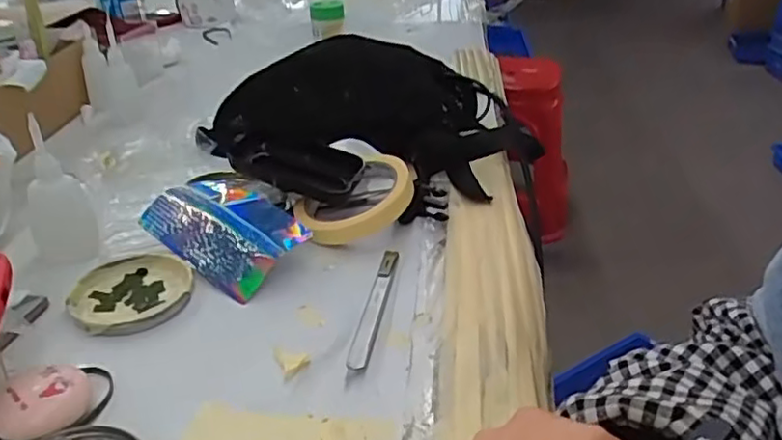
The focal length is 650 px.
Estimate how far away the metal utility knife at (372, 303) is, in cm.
43.3
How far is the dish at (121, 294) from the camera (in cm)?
44.6
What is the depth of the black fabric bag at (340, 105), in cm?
63.0
